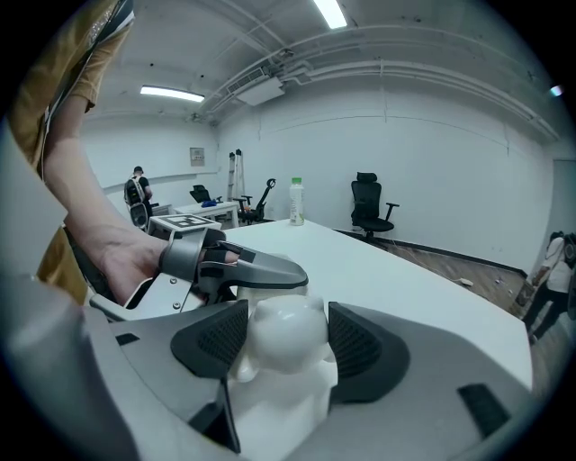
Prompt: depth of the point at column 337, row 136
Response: around 196 cm

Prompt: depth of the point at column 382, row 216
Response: around 202 cm

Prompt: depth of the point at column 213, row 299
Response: around 12 cm

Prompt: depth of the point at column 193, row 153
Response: around 295 cm

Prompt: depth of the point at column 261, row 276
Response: around 12 cm

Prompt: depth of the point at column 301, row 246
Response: around 41 cm

